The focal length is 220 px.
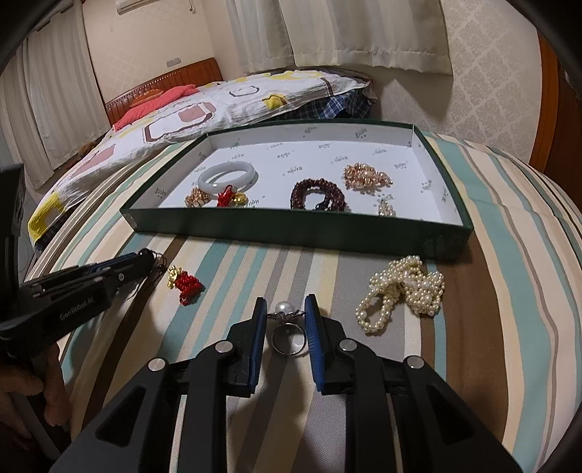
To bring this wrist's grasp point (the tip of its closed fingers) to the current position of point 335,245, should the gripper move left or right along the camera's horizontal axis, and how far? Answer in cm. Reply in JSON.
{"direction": "right", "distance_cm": 3.5}

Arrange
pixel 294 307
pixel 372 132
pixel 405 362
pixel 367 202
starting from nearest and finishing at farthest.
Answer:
pixel 405 362 → pixel 294 307 → pixel 367 202 → pixel 372 132

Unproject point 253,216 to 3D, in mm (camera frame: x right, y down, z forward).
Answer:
(-21, -23, 153)

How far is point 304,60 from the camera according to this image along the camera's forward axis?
0.840 m

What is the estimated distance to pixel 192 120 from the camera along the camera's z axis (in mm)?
597

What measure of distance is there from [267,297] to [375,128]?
0.867 feet

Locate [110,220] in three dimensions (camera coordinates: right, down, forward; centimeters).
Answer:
(-26.7, -4.5, 26.5)

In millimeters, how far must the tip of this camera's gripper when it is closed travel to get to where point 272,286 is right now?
23

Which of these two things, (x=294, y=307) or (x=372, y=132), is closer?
(x=294, y=307)

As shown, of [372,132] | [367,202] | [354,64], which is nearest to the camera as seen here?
[367,202]

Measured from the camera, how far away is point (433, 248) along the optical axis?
126 mm

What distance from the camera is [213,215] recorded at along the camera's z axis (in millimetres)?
164

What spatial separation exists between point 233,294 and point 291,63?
4.588 ft

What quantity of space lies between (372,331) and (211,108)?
813 millimetres

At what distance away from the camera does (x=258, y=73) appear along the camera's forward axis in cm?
120.1

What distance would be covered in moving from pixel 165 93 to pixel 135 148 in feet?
5.631

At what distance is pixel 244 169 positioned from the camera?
263 millimetres

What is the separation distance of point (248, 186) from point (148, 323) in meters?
0.172

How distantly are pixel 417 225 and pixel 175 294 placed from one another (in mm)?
174

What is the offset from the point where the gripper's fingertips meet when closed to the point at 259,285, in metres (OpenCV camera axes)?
(-0.017, -0.012, 0.019)

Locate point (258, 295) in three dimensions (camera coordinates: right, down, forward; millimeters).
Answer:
(-16, 30, 144)

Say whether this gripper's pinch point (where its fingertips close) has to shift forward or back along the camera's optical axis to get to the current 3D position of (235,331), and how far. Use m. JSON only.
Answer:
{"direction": "back", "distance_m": 0.038}

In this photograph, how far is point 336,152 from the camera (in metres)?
0.261

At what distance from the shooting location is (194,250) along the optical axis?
184mm

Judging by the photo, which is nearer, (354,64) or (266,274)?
(266,274)

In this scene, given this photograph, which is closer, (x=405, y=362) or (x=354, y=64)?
(x=405, y=362)

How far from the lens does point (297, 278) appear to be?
0.148 metres
